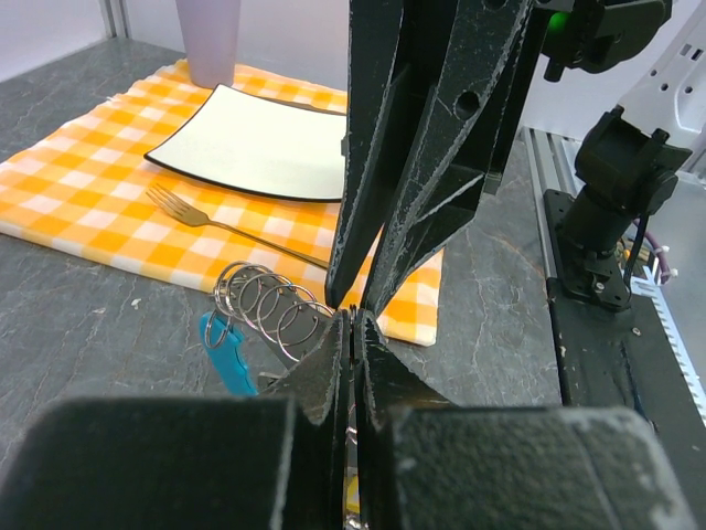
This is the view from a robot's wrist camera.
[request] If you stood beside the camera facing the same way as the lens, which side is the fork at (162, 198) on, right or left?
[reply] Left.
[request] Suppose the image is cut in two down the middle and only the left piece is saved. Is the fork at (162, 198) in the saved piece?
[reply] Yes.
